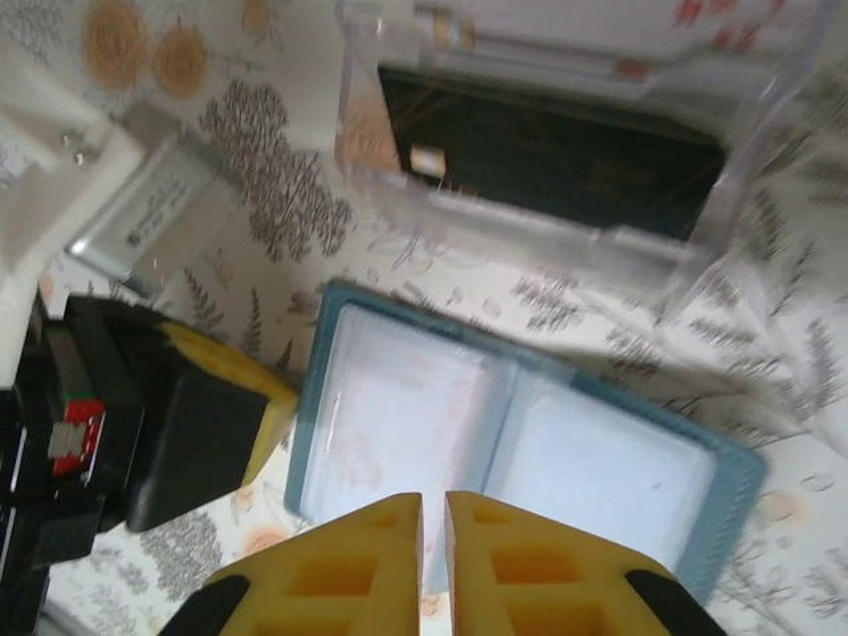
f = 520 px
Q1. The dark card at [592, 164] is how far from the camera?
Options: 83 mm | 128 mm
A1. 128 mm

